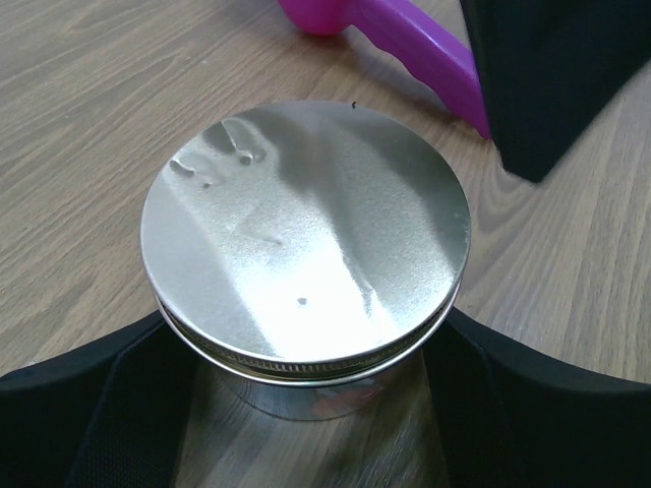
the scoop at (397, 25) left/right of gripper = right
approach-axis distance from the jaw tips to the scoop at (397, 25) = 15 centimetres
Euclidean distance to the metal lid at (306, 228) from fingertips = 6 centimetres
